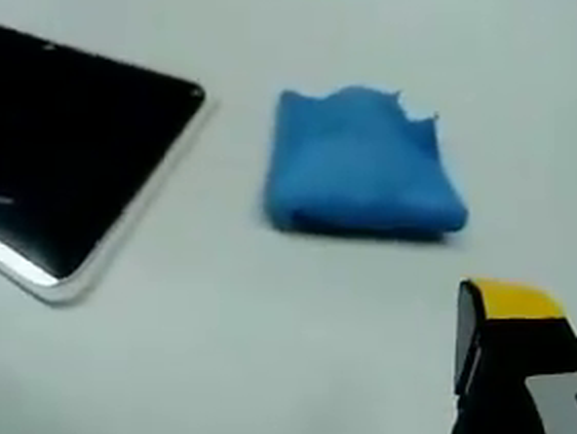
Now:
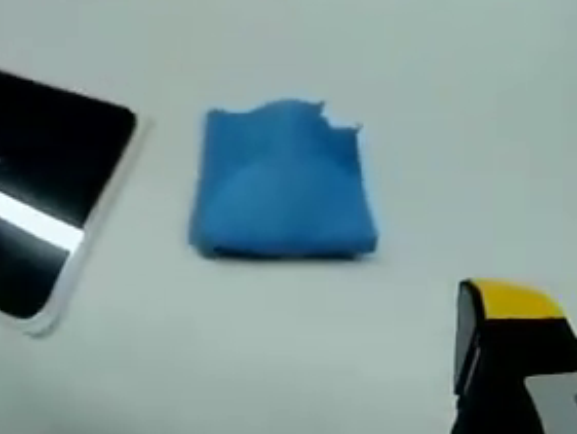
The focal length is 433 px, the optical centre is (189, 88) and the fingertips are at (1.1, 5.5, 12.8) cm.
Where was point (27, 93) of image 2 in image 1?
[84, 65]
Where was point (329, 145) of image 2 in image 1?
[407, 130]
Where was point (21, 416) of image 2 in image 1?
[23, 396]
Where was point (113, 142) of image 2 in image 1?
[178, 114]
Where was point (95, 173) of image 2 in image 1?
[155, 141]
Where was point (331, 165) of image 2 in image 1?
[411, 148]
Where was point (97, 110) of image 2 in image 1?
[162, 83]
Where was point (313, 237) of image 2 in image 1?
[398, 208]
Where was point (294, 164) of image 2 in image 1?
[373, 143]
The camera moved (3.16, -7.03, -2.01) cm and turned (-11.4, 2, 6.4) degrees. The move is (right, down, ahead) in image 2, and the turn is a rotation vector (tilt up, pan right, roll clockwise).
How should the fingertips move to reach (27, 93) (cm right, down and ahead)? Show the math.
Match in image 1: (84, 65)
Lens distortion: small
Without the rotation = (84, 65) rotated by (11.4, -2, -6.4) degrees = (58, -11)
Disparity in y = -11 - 93 = -104 px
Pixels from centre = -11 - 88 = -99 px
Depth = (focal length * move down - pixels from centre * move ahead) / disparity = (433 * (-7.03) - (-99) * (-2.01)) / (-104) = (-3043.99 - 198.99) / (-104) = -3242.98 / (-104) = 31.2 cm
Right of the camera ~ -12.3 cm
Down from the camera ~ 0.4 cm
Offset = (right, down, depth) - fingertips = (-12.3, 0.4, 31.2) - (1.1, 5.5, 12.8) = (-13.4, -5.1, 18.4) cm
Would the fingertips close on that exact spot? no
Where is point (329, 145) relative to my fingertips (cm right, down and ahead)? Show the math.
Match in image 1: (407, 130)
Lens distortion: significant, but it mostly cancels in the depth
Without the rotation = (407, 130) rotated by (11.4, -2, -6.4) degrees = (388, 20)
Disparity in y = 20 - 145 = -125 px
Pixels from centre = 20 - 88 = -68 px
Depth = (focal length * move down - pixels from centre * move ahead) / disparity = (433 * (-7.03) - (-68) * (-2.01)) / (-125) = (-3043.99 - 136.68) / (-125) = -3180.67 / (-125) = 25.4 cm
Right of the camera ~ 8.6 cm
Down from the camera ~ 3.5 cm
Offset = (right, down, depth) - fingertips = (8.6, 3.5, 25.4) - (1.1, 5.5, 12.8) = (7.5, -2.0, 12.6) cm
Would the fingertips close on that exact spot? no
